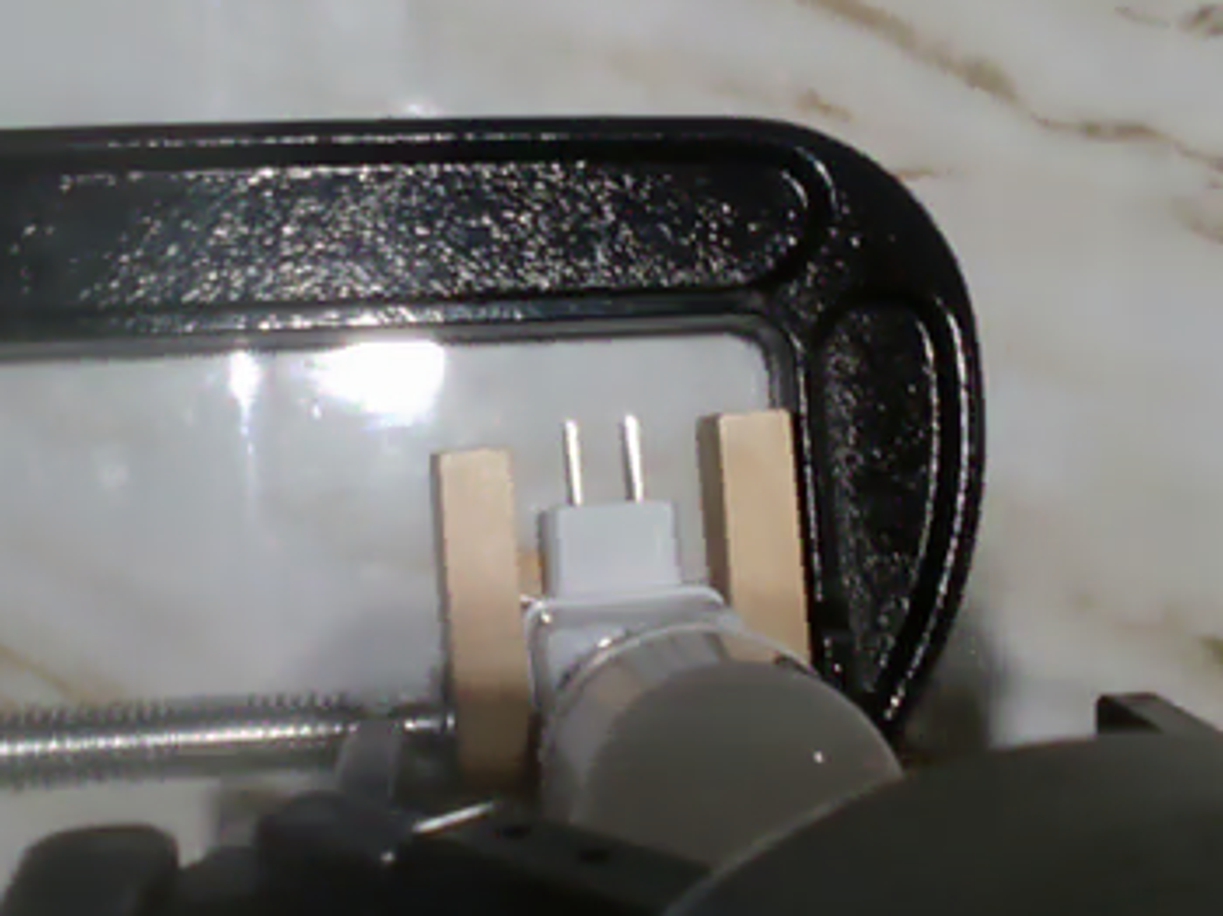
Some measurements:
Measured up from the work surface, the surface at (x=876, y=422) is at 16 millimeters.
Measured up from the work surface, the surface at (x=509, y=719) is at 23 millimeters.
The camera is 334 millimeters above the work surface.
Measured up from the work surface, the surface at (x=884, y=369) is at 16 millimeters.
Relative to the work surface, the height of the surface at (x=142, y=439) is 0 millimeters.
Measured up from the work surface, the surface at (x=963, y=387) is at 16 millimeters.
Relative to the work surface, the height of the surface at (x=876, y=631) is 19 millimeters.
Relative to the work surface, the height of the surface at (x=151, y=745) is 18 millimeters.
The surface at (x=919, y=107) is 0 millimeters above the work surface.
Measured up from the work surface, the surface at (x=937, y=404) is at 16 millimeters.
